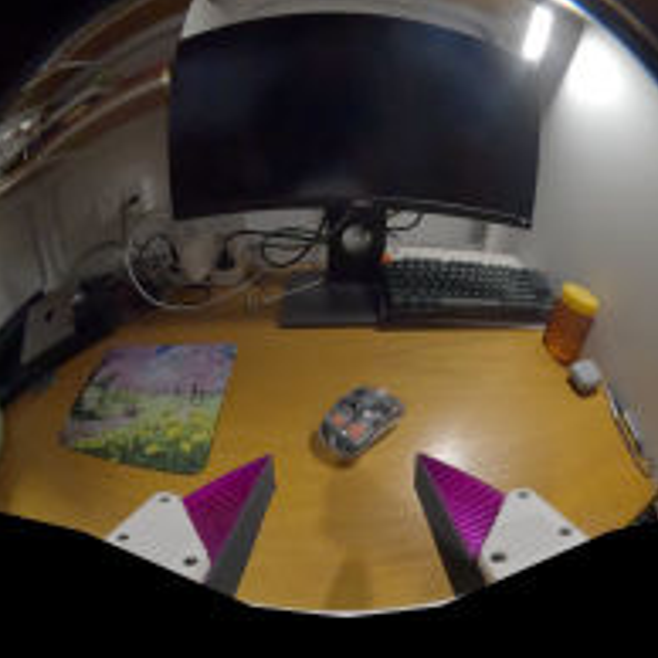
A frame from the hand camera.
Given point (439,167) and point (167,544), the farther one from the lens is point (439,167).
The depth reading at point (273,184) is 0.361 metres.
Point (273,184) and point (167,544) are 0.396 metres apart.
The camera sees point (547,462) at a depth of 0.243 metres.
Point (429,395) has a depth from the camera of 0.343 metres.
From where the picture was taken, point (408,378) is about 0.367 metres away.
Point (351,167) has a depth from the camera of 0.350 metres.
